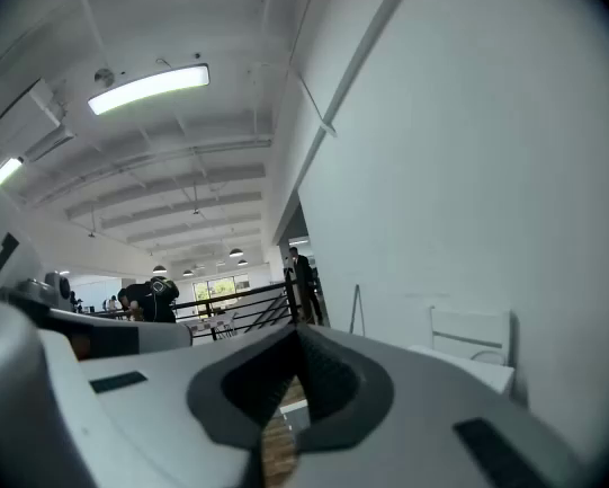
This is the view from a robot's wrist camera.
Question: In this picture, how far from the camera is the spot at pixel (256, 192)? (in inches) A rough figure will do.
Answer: About 176 in

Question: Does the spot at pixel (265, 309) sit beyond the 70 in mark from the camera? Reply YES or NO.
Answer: YES

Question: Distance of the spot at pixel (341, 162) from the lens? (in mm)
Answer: About 1057 mm

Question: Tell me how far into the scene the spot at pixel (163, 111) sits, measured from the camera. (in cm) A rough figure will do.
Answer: About 148 cm

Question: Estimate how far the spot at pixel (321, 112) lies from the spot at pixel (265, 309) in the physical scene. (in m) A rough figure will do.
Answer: About 3.51 m

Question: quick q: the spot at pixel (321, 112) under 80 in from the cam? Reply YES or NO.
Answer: YES

